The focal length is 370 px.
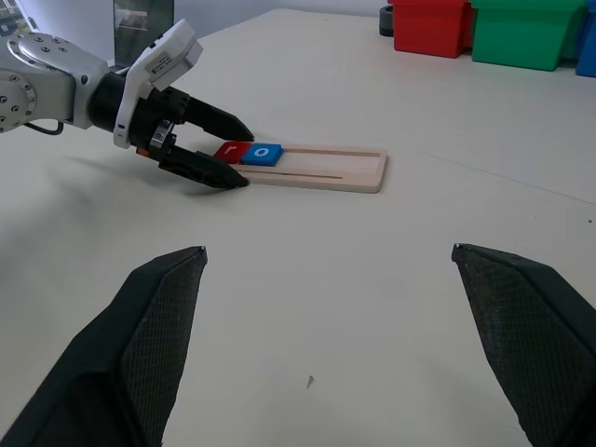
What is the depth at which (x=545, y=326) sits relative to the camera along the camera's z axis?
66 mm

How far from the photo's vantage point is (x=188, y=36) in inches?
10.44

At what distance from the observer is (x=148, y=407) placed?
0.212ft

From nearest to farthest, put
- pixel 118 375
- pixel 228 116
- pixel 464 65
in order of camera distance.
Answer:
pixel 118 375
pixel 228 116
pixel 464 65

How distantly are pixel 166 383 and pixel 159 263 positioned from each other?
2.6 cm

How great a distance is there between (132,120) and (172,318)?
0.251m

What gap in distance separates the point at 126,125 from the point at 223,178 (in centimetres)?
8.5

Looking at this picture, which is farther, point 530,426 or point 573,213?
point 573,213

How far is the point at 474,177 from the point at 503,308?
24.0 cm

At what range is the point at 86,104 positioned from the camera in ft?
0.951

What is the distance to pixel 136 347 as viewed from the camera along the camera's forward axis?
0.199ft

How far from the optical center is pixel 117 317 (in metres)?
0.063

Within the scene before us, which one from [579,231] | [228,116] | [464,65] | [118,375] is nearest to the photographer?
[118,375]

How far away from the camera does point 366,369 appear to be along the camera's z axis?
182mm

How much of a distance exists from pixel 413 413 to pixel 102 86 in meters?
0.307

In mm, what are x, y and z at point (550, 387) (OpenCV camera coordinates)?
(46, 29, 65)

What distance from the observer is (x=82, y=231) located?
289 millimetres

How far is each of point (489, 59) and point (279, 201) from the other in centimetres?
38.0

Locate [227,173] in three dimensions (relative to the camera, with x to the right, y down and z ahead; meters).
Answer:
(-0.055, -0.041, 0.308)

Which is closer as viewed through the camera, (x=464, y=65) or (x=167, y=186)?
(x=167, y=186)

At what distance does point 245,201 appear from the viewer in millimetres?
303

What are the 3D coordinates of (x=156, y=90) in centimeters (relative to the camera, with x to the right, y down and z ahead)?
(-11.1, -10.7, 29.8)
